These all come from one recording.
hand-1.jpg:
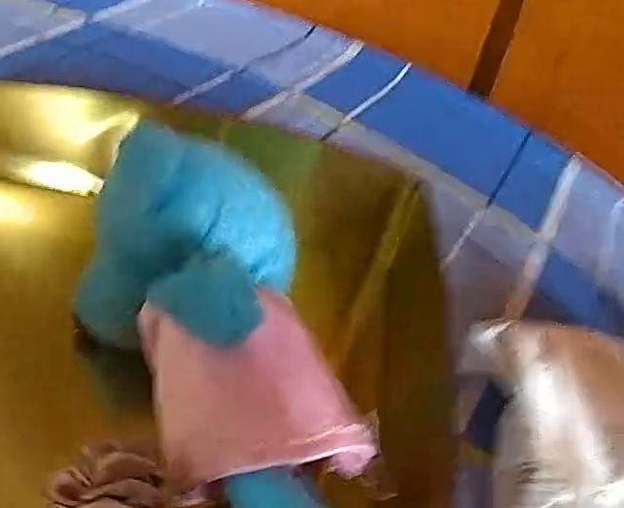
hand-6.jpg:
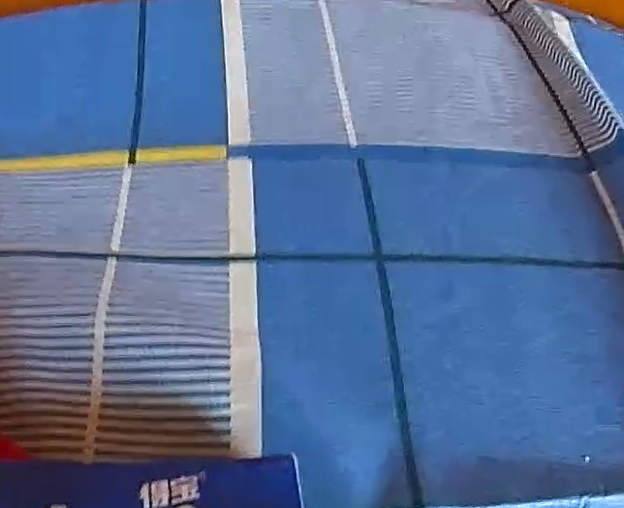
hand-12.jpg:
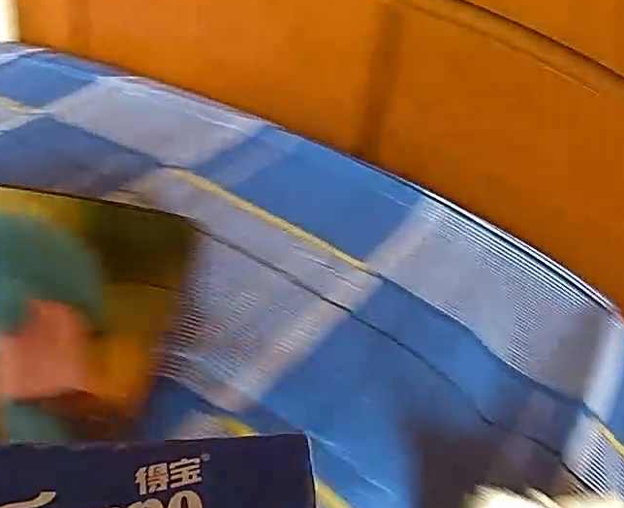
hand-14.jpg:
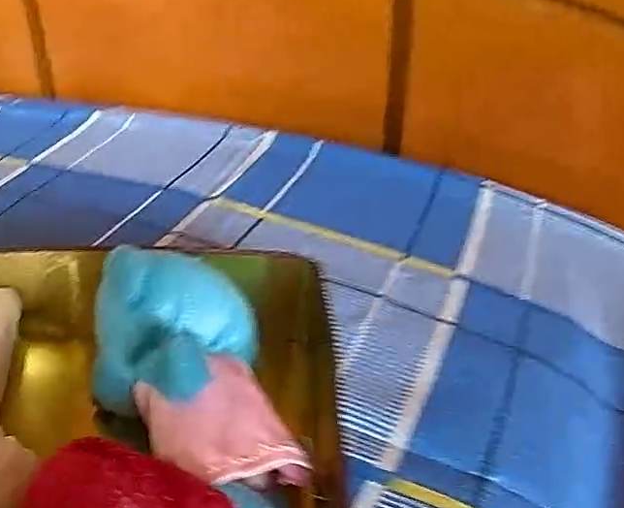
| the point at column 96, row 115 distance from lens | 52.0 cm |
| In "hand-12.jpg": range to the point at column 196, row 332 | 30.7 cm |
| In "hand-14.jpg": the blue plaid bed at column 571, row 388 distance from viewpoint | 28.4 cm |
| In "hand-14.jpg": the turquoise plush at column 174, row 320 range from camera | 20.8 cm |
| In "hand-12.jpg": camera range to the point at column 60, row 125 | 48.2 cm |
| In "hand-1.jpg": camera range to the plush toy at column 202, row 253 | 15.4 cm |
